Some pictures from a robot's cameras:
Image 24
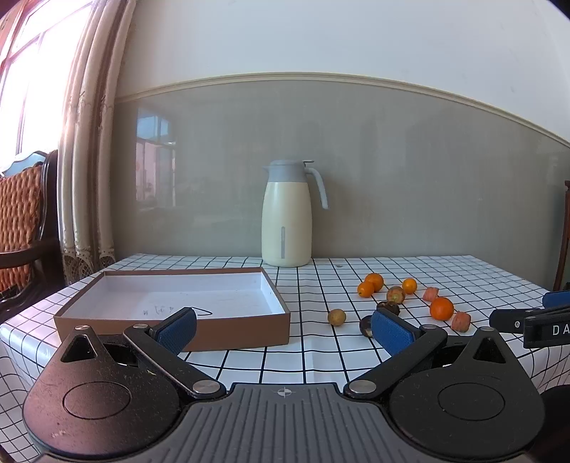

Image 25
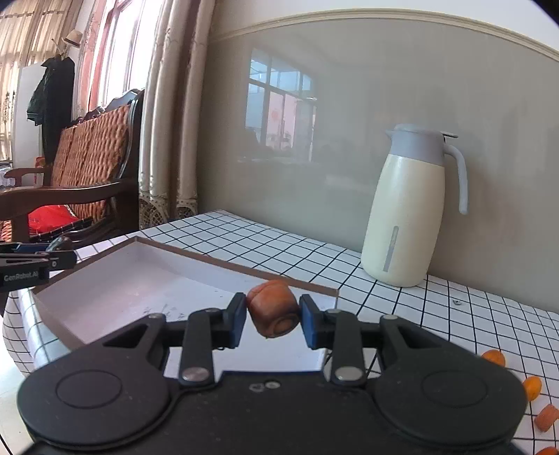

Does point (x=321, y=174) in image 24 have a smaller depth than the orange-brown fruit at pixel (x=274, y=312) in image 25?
No.

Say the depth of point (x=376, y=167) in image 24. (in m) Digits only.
0.752

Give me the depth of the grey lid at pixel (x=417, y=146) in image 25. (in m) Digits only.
0.352

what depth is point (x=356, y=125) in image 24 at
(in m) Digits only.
0.730

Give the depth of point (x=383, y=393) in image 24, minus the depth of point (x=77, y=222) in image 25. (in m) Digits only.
-0.709

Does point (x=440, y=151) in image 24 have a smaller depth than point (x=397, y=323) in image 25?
No.

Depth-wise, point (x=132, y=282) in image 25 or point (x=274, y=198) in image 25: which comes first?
point (x=132, y=282) in image 25

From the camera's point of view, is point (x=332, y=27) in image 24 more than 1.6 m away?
No.

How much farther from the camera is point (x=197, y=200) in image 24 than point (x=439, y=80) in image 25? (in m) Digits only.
0.411

